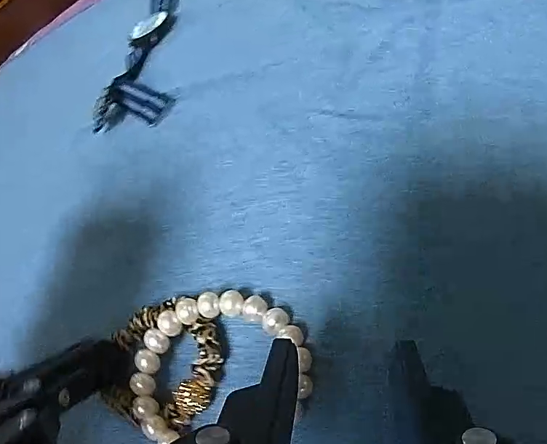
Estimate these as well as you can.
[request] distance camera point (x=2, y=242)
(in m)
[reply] 0.29 m
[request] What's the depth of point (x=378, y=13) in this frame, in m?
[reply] 0.24 m
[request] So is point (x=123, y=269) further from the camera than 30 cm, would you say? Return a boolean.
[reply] false
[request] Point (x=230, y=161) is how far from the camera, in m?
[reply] 0.22 m
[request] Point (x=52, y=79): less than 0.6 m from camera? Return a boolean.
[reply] true
